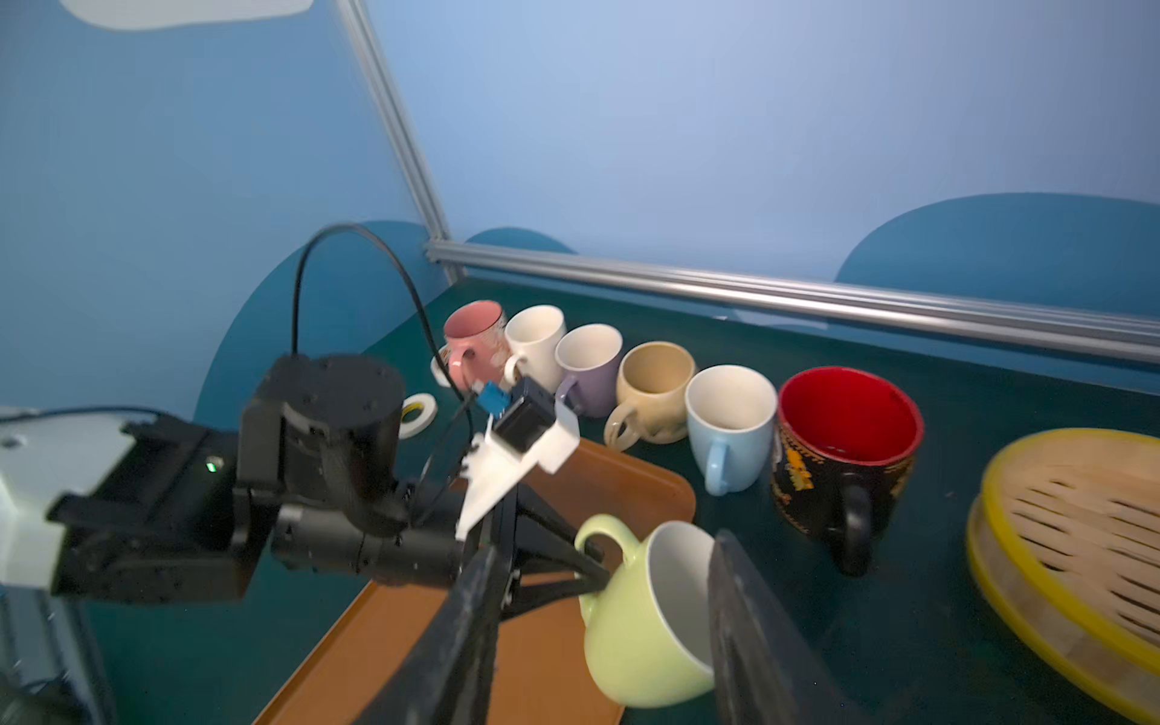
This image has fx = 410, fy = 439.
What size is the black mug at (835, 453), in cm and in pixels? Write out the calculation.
Physical size ≈ 14.7 cm
Edge pixels: (800, 530), (872, 375)
Apparent size = sqrt((872 - 800)^2 + (530 - 375)^2) = 171 px
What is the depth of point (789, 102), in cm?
46.1
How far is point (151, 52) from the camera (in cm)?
51.0
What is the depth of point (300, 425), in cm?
20.2
